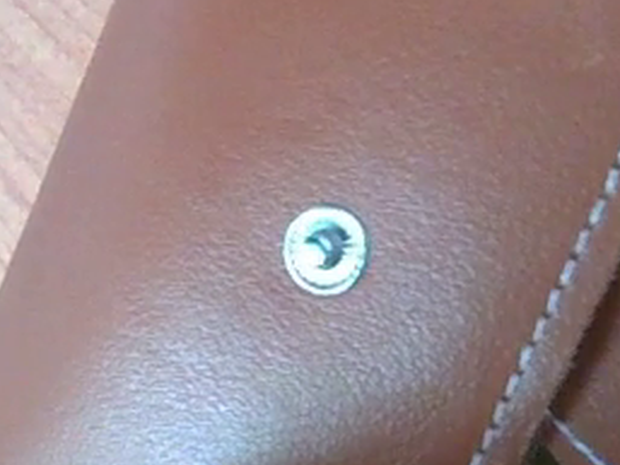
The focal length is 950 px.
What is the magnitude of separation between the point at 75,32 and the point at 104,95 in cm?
4.8

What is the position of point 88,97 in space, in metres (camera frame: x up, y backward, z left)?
(0.016, -0.112, 0.027)

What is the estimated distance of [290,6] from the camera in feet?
0.323

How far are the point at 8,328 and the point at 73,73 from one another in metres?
0.053

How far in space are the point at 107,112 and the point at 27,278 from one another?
0.023 metres

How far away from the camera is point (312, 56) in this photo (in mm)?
97

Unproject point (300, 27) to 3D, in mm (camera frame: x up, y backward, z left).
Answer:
(21, -98, 1)

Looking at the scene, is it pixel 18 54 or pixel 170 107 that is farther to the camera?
pixel 18 54

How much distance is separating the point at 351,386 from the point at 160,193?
3.0 cm

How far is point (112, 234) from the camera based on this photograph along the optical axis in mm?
107

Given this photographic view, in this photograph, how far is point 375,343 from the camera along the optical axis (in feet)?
0.305

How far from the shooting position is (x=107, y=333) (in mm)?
106

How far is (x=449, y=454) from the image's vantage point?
9.1 cm

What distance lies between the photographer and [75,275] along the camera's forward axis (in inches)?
4.30

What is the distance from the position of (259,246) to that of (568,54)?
35mm

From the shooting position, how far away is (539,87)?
8.7 centimetres

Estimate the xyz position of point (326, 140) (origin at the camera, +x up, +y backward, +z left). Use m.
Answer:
(0.009, -0.096, -0.002)

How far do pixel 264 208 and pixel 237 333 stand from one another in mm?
13

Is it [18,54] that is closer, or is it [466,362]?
[466,362]

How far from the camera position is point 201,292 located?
0.330 feet
